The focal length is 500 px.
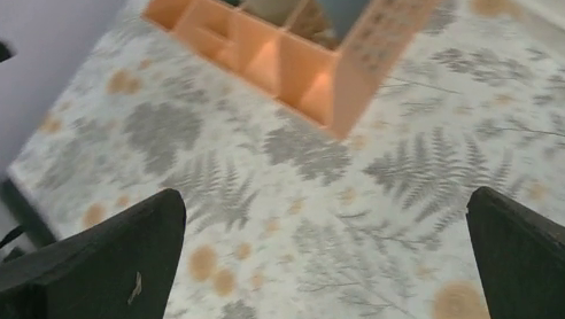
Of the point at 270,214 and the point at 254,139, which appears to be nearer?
the point at 270,214

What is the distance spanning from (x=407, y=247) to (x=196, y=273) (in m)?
0.249

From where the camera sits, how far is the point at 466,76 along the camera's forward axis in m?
0.487

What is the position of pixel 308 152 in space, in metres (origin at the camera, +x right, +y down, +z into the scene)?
(0.030, -0.009, 0.557)

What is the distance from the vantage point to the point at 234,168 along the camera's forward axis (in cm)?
60.6

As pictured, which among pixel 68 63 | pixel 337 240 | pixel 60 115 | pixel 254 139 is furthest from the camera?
pixel 68 63

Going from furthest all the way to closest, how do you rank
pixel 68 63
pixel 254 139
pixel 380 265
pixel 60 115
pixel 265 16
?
pixel 68 63, pixel 60 115, pixel 254 139, pixel 265 16, pixel 380 265

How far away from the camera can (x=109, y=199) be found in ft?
2.315

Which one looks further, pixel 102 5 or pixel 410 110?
pixel 102 5

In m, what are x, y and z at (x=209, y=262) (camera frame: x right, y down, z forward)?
(-0.080, 0.115, 0.576)

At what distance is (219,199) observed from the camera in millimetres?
602

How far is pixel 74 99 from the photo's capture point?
0.845 meters

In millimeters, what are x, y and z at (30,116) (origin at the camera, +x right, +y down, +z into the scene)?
(-438, -76, 906)

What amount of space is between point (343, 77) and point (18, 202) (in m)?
0.589

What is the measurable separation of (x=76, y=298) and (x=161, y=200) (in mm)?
46

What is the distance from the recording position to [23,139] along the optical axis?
0.917m

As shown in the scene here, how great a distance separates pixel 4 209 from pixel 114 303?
32.41 inches

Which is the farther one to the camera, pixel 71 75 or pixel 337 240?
pixel 71 75

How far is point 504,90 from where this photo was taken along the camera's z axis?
460 millimetres

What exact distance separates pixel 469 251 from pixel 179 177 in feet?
1.226

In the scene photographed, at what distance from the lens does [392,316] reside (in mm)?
445

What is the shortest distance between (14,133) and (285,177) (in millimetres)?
581

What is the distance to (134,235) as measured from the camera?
0.116 metres
